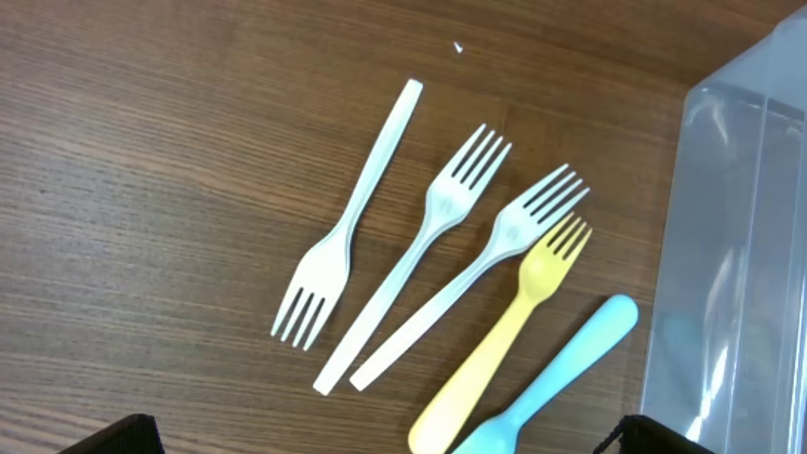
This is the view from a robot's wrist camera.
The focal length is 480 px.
With x increasing rightward, is the step dx from the yellow utensil at column 555, row 252 to the image centre positive? no
If the photo is rotated 180 degrees, on which side of the white fork at column 456, row 190 does the pale blue utensil handle at column 610, row 324 appear, left or right? left
To push the pale blue utensil handle at column 610, row 324 toward the white fork at column 456, row 190, which side of the pale blue utensil handle at column 610, row 324 does my hand go on, left or right, from the camera's view? right
Which thirds line would the yellow utensil at column 555, row 252 have to cross the centre of the frame to reach: right or left? left
